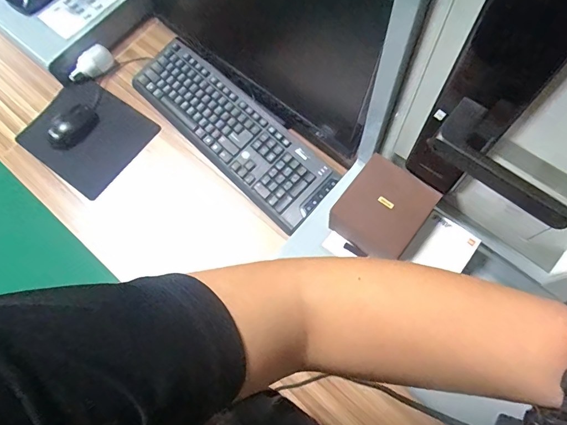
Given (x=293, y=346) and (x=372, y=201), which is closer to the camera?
(x=293, y=346)

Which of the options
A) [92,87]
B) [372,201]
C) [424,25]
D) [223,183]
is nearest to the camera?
[424,25]

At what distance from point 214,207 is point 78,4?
54.8cm

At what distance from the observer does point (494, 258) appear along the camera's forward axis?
55.6 cm

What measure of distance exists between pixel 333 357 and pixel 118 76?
2.700ft

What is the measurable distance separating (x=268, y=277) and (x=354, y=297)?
4.9 cm

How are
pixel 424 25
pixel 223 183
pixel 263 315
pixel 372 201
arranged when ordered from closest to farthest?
pixel 263 315
pixel 424 25
pixel 372 201
pixel 223 183

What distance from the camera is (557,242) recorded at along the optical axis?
523mm

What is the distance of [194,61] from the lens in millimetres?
808

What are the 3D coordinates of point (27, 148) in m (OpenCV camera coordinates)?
(-0.551, -0.138, 0.855)

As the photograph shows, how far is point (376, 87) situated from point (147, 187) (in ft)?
2.064

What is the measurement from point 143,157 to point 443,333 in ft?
2.471

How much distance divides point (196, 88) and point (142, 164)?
0.204 m

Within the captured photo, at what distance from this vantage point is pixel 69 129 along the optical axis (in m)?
0.830

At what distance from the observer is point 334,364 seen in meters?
0.225

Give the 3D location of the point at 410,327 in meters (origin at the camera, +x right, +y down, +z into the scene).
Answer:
(0.070, 0.063, 0.217)

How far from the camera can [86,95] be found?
2.749ft

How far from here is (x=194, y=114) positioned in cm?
78.1

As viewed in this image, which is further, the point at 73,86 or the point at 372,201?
the point at 73,86

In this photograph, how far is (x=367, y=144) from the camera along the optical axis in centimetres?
59.2

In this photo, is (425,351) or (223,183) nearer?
(425,351)

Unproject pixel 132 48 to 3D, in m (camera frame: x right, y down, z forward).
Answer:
(-0.345, -0.373, 0.900)

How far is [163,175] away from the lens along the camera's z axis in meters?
0.902
